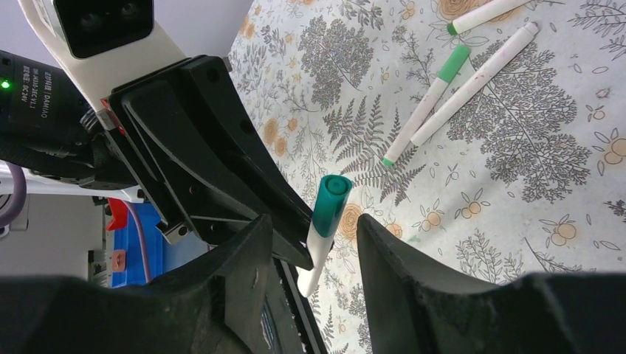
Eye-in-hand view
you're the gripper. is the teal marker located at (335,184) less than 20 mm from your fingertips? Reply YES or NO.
NO.
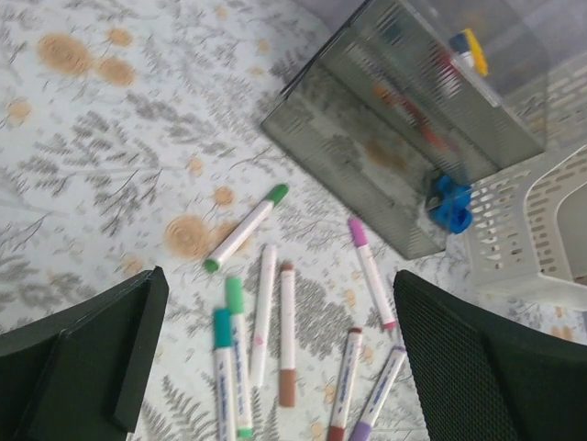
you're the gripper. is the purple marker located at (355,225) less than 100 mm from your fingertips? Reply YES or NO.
NO.
